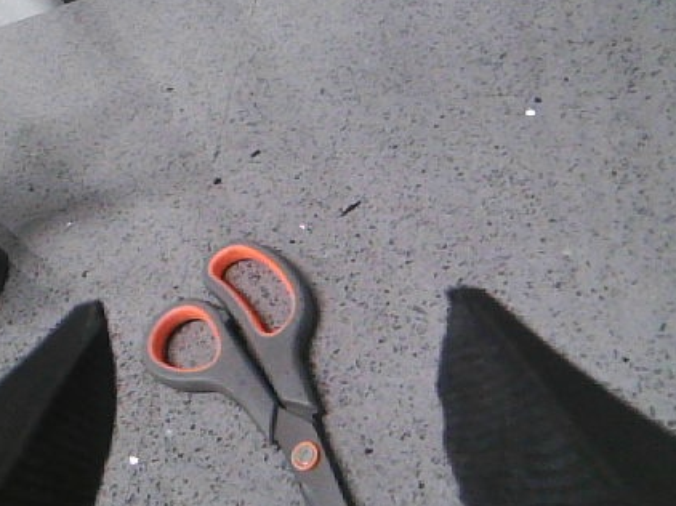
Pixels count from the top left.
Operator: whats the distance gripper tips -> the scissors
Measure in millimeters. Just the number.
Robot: 218
